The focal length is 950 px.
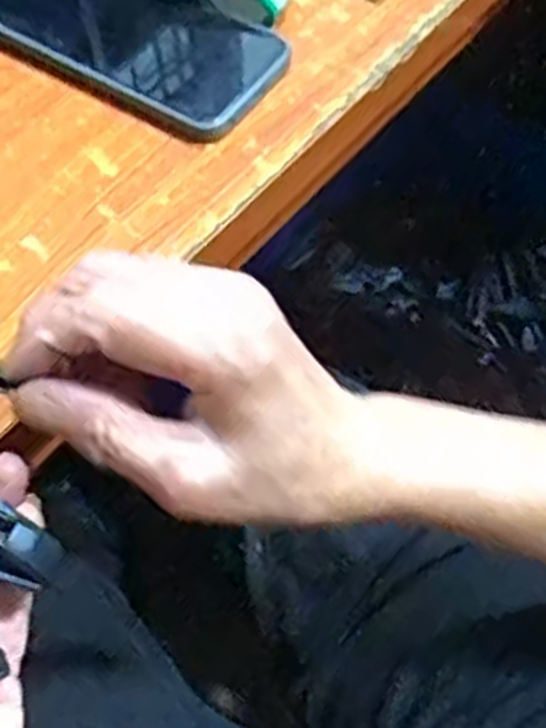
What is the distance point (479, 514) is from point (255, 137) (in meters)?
0.236

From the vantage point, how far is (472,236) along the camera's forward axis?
35.40 inches

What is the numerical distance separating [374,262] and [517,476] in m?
0.604

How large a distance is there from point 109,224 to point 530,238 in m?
0.540

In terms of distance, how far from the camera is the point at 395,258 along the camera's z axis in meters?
0.925

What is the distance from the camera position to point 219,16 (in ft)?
1.677

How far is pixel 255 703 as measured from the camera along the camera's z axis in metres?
0.444

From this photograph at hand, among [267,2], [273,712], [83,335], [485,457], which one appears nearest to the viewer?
[83,335]

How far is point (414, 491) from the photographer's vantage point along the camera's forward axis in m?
0.326

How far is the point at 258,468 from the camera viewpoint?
11.71 inches

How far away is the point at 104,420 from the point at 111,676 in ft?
0.634

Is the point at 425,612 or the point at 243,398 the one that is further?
the point at 425,612

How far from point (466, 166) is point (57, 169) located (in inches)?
19.89

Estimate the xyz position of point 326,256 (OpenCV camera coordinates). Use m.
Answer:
(0.054, -0.106, 0.952)

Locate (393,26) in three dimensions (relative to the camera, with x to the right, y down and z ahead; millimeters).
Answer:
(65, -181, 518)

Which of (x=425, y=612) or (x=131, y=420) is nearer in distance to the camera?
(x=131, y=420)

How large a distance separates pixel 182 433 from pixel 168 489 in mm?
18

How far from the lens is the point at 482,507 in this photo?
336 mm

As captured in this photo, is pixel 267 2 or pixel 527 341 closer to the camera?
pixel 267 2

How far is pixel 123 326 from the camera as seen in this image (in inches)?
11.06

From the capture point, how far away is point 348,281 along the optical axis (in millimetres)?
954

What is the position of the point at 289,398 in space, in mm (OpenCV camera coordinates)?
(5, 11, 295)

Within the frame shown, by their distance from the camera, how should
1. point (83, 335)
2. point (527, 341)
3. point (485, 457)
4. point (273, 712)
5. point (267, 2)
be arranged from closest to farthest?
1. point (83, 335)
2. point (485, 457)
3. point (273, 712)
4. point (267, 2)
5. point (527, 341)
